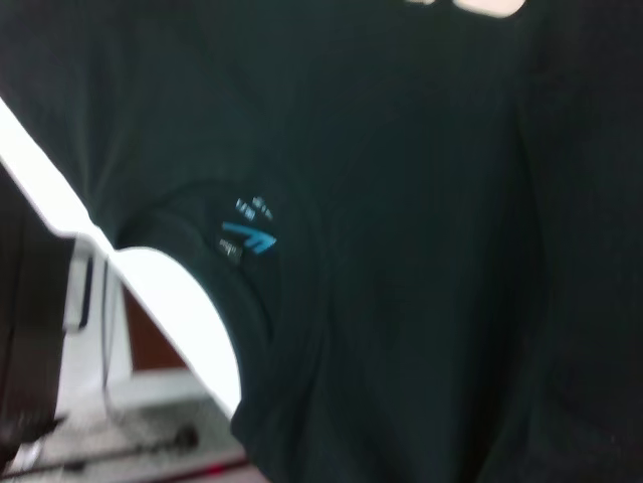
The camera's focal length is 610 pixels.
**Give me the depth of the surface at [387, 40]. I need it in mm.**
The surface at [387, 40] lies at roughly 290mm from the camera.

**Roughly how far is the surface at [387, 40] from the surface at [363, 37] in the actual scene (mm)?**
Measured in 3D, the distance from the surface at [387, 40] to the surface at [363, 37] is 13mm.

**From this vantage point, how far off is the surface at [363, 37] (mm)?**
From the lens, the surface at [363, 37] is about 296mm away.

